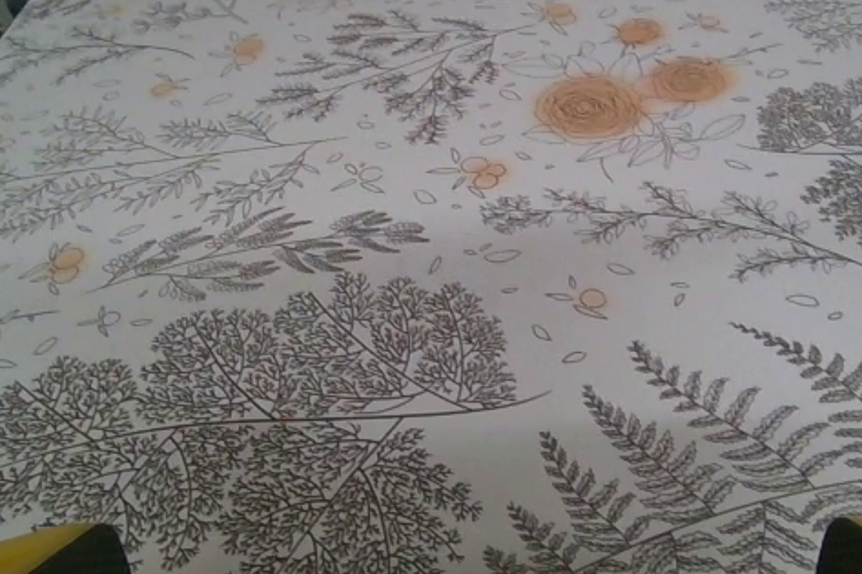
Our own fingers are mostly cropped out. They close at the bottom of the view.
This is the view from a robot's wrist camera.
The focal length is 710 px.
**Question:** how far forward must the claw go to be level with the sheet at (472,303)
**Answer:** approximately 12.1 cm

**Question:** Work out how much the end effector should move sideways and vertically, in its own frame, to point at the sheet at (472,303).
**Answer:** right 0.3 cm / down 2.3 cm

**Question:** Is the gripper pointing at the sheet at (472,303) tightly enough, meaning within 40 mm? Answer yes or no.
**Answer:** yes

